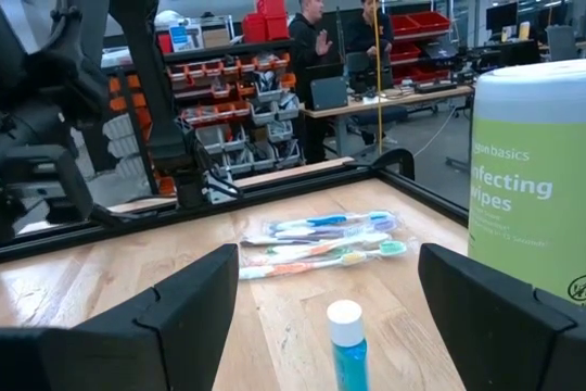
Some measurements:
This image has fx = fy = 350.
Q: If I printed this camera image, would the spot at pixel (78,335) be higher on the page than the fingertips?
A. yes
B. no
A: B. no
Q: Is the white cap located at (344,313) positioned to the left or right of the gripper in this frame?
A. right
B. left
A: A. right
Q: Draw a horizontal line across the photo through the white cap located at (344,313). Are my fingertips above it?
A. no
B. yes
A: B. yes
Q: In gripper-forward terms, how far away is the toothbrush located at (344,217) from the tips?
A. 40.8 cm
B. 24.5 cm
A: A. 40.8 cm
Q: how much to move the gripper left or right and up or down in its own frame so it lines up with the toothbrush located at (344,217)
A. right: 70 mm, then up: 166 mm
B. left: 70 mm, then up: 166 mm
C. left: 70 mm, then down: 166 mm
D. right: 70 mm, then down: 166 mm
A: D. right: 70 mm, then down: 166 mm
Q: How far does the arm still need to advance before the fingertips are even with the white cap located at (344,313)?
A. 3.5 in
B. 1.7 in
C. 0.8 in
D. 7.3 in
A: A. 3.5 in
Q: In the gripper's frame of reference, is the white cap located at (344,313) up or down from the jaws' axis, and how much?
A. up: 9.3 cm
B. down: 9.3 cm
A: B. down: 9.3 cm
